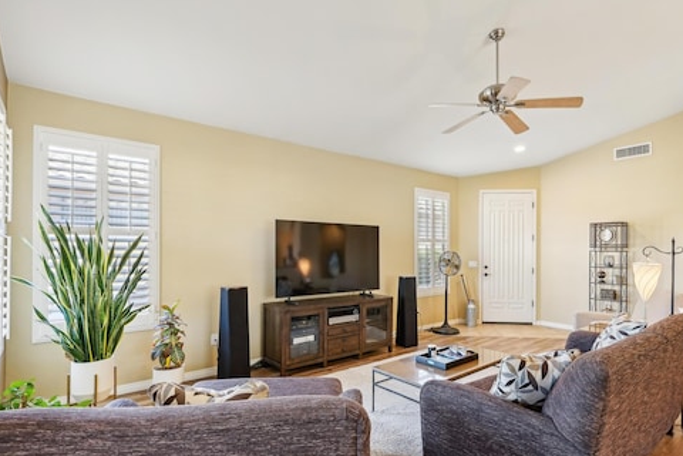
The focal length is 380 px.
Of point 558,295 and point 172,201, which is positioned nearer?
point 172,201

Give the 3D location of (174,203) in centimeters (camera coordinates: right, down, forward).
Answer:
(-160, -23, 392)

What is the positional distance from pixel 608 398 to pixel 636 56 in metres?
3.46

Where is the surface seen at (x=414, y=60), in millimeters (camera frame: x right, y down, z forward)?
(632, -1393, 3173)

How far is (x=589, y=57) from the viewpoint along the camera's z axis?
3.24 metres

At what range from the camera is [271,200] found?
4.54 metres

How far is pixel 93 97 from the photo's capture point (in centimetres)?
355

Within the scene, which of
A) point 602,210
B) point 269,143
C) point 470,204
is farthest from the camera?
point 470,204

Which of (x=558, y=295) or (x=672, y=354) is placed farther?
(x=558, y=295)

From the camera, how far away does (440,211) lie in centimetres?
652

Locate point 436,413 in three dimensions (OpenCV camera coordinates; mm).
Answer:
(510, 990, 1917)

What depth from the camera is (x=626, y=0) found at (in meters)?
2.60

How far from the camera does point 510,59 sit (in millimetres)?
3219

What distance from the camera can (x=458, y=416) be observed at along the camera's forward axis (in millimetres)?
1808

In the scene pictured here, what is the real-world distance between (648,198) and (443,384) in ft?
16.4

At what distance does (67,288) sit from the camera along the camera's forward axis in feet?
9.49

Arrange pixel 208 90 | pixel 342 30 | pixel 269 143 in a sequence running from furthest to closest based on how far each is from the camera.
pixel 269 143, pixel 208 90, pixel 342 30

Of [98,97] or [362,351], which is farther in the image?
[362,351]

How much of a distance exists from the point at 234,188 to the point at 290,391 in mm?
2747

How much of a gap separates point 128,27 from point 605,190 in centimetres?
606

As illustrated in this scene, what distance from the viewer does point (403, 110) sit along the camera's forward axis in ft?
13.3

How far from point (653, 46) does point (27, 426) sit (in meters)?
4.64

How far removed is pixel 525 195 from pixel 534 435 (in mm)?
5583
